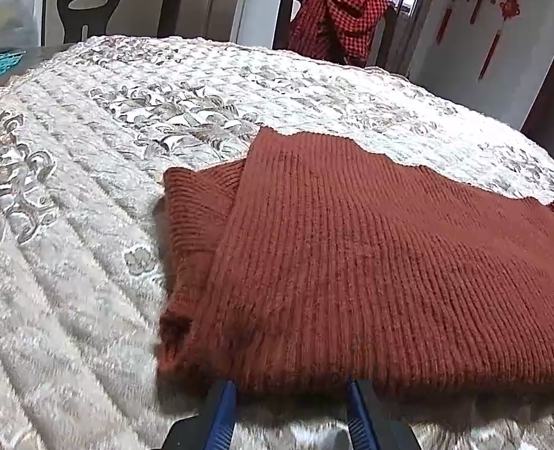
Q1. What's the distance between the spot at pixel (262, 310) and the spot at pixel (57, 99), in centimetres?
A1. Approx. 31.9 cm.

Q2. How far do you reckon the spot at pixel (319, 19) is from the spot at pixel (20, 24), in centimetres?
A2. Approx. 87.0 cm.

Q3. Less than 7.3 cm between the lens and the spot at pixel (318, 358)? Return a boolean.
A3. False

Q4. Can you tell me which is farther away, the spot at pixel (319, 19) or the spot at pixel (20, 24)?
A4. The spot at pixel (319, 19).

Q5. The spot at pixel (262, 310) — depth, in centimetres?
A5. Approx. 13.7 cm.

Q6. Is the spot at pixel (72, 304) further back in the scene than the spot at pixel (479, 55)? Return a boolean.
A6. False

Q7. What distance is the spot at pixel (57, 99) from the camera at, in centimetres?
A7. Approx. 31.4 cm.

